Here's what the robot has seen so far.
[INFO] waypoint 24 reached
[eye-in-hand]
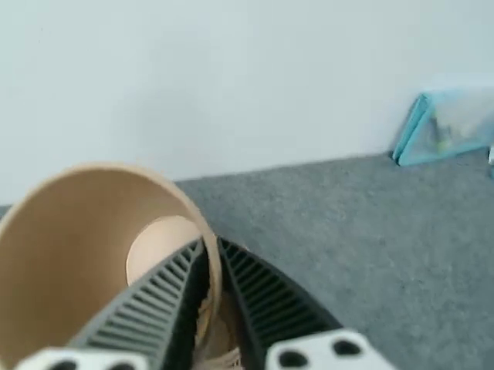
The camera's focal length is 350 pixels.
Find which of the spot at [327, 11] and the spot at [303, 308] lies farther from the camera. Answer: That would be the spot at [327, 11].
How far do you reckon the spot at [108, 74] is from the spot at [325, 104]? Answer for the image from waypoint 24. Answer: Roughly 28 cm.
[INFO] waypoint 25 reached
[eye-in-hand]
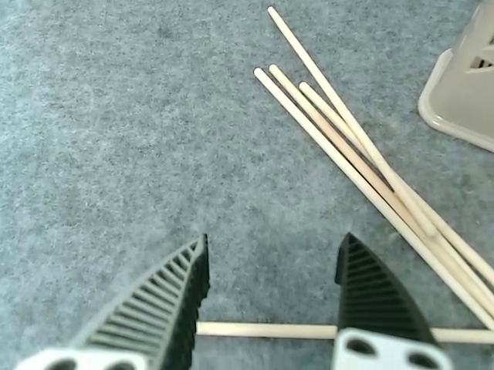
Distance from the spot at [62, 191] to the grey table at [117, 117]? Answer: About 6 cm, straight-line.
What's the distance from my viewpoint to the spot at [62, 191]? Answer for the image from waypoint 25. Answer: That's 20 cm.
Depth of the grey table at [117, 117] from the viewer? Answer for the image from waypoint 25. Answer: Its depth is about 22 cm.
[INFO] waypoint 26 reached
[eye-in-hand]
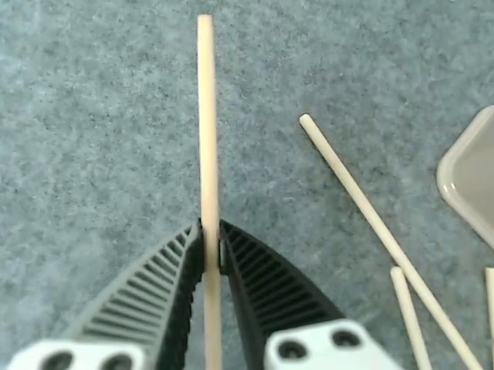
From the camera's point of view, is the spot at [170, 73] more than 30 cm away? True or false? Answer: false
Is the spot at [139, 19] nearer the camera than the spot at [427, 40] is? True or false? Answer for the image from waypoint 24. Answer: true
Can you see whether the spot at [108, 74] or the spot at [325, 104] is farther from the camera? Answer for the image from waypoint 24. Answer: The spot at [325, 104] is farther.
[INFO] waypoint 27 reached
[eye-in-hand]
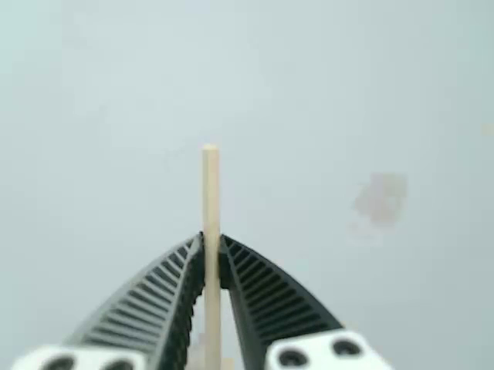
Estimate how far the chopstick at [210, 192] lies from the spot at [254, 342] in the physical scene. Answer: It comes to 6 cm.
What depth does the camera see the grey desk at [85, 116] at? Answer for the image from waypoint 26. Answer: Roughly 16 cm.
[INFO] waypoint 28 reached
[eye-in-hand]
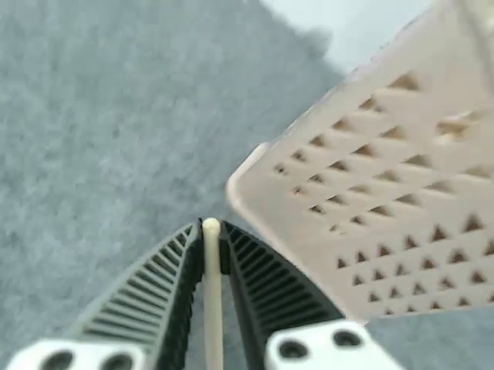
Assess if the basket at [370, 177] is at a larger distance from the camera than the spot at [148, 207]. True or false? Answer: false
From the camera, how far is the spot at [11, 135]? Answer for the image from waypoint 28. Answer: Approximately 17 cm.
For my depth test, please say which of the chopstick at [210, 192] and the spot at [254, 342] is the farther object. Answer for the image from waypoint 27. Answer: The chopstick at [210, 192], it's more distant.
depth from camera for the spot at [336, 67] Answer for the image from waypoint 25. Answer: That's 24 cm.
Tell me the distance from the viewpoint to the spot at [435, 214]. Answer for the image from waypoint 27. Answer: It's roughly 47 cm from the lens.
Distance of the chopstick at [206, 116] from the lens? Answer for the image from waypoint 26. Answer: Maybe 13 cm.
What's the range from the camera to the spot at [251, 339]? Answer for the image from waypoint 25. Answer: It's 17 cm away.
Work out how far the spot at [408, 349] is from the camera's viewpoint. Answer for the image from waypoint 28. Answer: Somewhere near 27 cm.
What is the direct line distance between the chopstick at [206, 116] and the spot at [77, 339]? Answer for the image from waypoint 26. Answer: It's about 9 cm.
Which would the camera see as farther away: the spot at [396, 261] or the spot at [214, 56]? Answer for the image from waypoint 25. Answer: Farther: the spot at [214, 56]
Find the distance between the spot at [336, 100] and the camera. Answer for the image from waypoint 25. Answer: Estimated at 22 cm.
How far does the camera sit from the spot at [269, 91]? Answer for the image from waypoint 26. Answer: The camera is 18 cm from the spot at [269, 91].
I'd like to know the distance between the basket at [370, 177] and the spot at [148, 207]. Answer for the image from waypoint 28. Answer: 12 cm or so.
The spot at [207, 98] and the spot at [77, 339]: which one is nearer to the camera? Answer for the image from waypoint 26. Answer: Pretty sure it's the spot at [77, 339].
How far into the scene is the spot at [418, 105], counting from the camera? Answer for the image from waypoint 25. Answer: Close to 22 cm.
